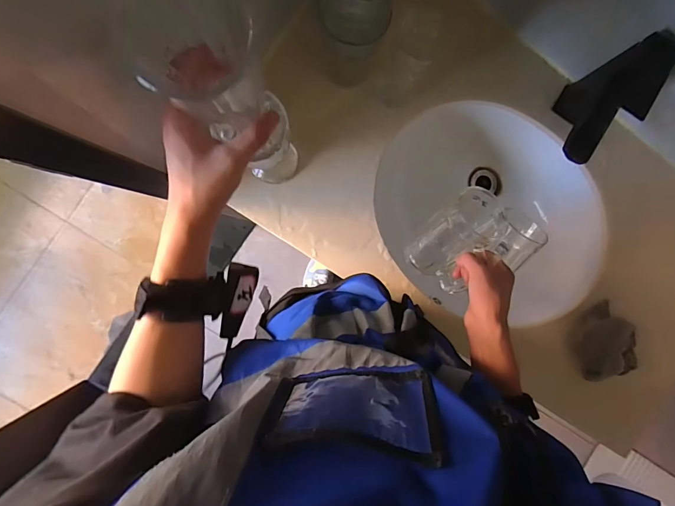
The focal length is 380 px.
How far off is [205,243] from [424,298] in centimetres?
37.2

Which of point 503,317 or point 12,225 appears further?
point 12,225

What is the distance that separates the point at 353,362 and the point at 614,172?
0.615 metres

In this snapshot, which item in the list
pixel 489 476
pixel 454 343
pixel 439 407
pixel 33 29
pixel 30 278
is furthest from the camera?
pixel 30 278

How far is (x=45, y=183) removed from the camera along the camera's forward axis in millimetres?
1312

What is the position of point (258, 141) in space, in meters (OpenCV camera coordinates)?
(-0.064, -0.094, 0.327)

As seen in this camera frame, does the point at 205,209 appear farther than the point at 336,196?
No

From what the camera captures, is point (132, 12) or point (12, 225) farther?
point (12, 225)

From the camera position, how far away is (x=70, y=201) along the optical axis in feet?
4.302

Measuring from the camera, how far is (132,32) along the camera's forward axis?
1.097 feet

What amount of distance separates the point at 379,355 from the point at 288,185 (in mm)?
357

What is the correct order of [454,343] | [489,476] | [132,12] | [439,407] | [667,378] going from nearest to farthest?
[489,476], [439,407], [132,12], [454,343], [667,378]

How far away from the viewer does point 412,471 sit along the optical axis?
20.8 cm

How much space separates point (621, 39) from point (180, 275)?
0.654 m

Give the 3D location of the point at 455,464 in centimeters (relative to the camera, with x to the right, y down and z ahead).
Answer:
(6.7, 12.0, 21.0)

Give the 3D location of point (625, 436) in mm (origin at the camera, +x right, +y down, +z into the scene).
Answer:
(525, 335, 641)

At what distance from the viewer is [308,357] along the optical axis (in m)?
0.331

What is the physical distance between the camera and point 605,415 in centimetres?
68.0

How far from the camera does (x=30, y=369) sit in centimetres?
133.1

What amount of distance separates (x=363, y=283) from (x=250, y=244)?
0.871 metres

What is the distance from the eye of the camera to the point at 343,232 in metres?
0.594

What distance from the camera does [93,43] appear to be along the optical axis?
313 mm

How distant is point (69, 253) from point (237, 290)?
1.222 m
